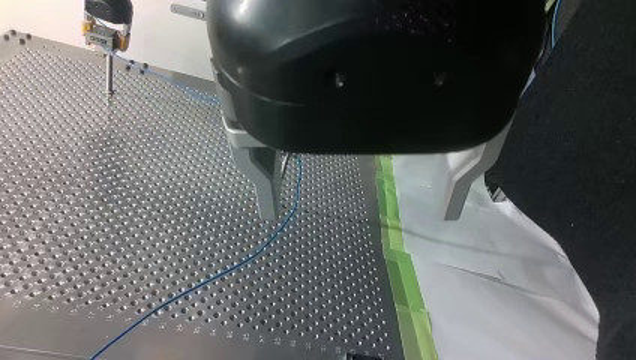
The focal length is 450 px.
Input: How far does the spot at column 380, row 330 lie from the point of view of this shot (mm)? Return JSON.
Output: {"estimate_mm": 635}
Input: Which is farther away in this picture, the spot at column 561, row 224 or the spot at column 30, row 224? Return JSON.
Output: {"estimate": "spot at column 561, row 224"}
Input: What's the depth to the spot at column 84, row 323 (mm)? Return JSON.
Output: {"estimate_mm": 519}
